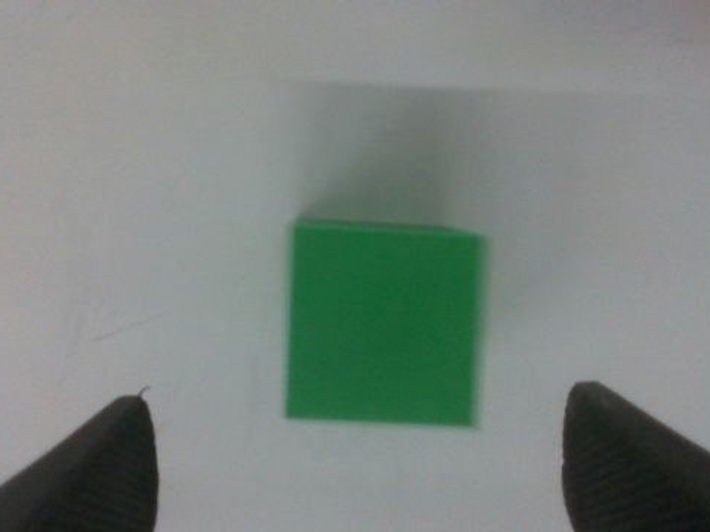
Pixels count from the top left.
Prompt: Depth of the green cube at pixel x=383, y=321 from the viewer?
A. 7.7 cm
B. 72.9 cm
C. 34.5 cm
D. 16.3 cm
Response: D

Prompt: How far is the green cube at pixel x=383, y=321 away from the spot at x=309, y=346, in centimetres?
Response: 1.9 cm

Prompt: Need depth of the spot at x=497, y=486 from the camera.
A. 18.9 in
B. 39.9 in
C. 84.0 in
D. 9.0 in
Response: D

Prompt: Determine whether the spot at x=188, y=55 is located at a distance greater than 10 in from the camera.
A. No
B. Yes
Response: A

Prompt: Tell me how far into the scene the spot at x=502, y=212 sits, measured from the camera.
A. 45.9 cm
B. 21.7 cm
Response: B

